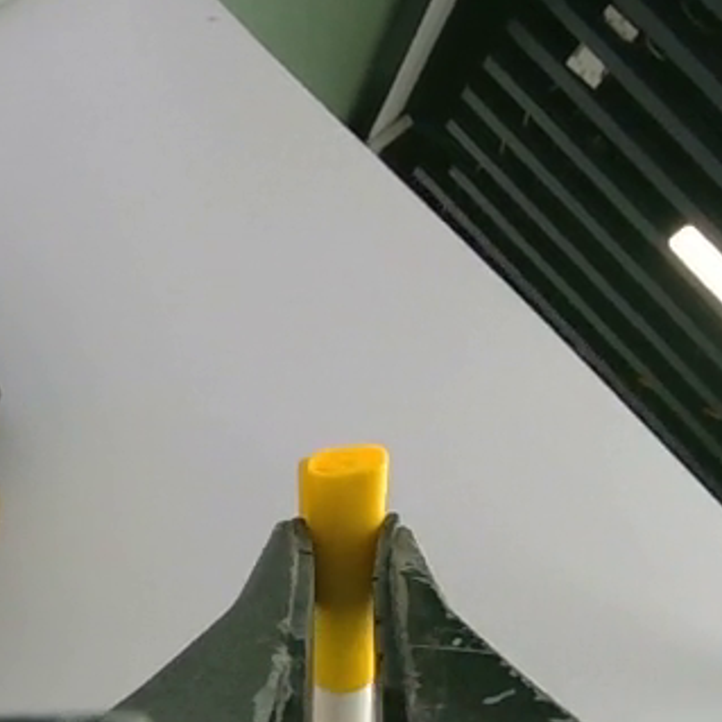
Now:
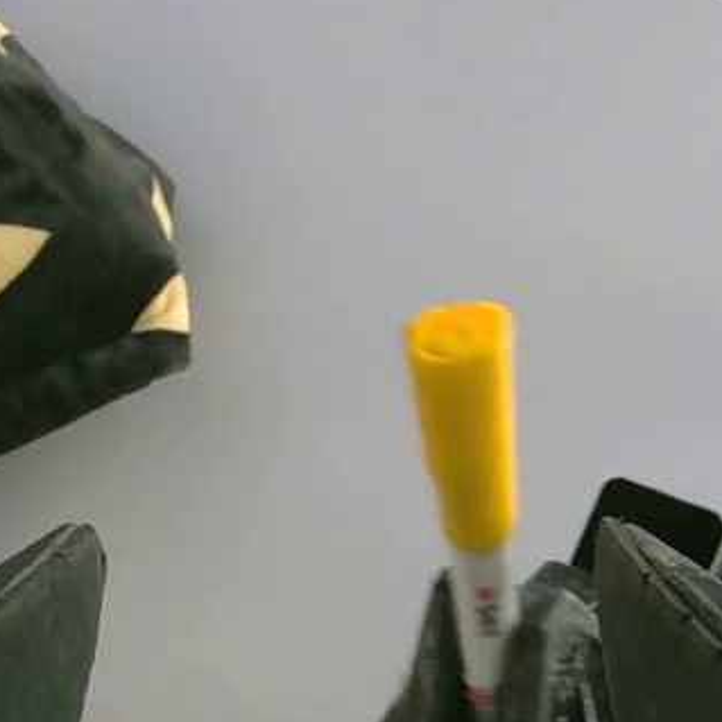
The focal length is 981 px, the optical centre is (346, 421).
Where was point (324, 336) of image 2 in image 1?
[127, 563]
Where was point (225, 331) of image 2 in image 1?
[28, 548]
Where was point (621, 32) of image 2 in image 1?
[437, 325]
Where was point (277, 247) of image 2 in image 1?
[93, 468]
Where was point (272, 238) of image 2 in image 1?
[90, 459]
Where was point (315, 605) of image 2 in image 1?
out of view
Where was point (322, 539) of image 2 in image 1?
out of view
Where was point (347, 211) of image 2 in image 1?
[168, 444]
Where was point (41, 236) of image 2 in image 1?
out of view
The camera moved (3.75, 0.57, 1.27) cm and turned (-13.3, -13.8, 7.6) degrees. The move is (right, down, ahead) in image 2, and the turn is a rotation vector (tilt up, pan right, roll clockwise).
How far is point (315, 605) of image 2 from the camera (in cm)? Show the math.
Same point in image 1: out of view, so can't triangulate
Depth by eye ~ 76.1 cm
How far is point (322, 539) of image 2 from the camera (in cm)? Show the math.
Same point in image 1: out of view, so can't triangulate
Depth by eye ~ 76.1 cm
